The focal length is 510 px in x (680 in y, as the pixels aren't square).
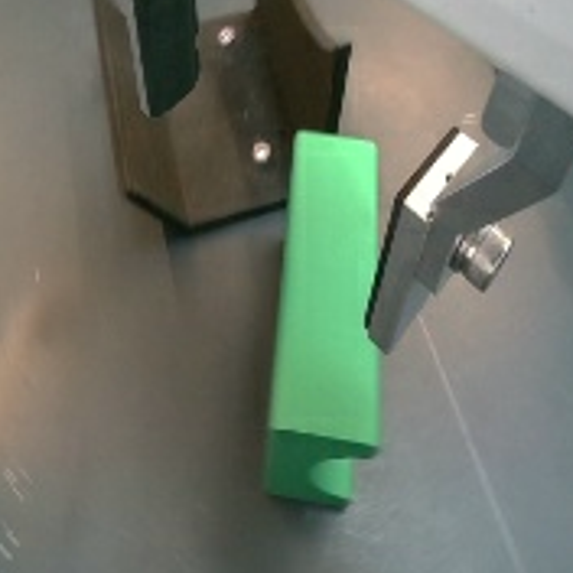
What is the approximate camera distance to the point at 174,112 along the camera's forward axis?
28.8cm

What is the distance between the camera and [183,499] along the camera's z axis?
8.23 inches

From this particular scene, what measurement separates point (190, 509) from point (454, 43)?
10.80 inches

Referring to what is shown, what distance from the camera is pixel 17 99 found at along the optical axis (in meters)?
0.294

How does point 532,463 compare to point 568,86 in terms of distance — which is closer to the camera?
point 568,86

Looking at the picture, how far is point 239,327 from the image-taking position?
0.799ft

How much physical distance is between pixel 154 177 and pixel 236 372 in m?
0.083

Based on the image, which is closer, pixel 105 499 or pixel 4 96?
pixel 105 499

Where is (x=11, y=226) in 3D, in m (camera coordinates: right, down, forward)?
(-0.145, -0.024, 0.256)

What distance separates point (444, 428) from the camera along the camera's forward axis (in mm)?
232

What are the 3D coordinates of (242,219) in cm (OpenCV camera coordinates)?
(-2.4, -2.7, 26.9)

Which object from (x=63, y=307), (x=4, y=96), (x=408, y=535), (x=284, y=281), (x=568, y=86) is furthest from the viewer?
(x=4, y=96)

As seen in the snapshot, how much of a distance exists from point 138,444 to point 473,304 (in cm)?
16.9

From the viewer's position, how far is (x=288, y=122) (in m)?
0.291

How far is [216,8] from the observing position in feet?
1.113

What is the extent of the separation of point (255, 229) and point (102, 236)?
80 millimetres

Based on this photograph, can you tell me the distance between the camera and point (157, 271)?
25.3 cm

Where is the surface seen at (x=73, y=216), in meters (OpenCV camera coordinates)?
(-0.114, -0.028, 0.262)

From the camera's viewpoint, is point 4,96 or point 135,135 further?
point 4,96

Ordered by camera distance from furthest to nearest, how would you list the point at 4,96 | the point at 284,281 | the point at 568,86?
the point at 4,96
the point at 284,281
the point at 568,86

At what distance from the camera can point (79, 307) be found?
0.790 ft

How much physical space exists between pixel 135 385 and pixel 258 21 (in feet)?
0.641

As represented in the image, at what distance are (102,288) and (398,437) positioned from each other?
0.493 ft
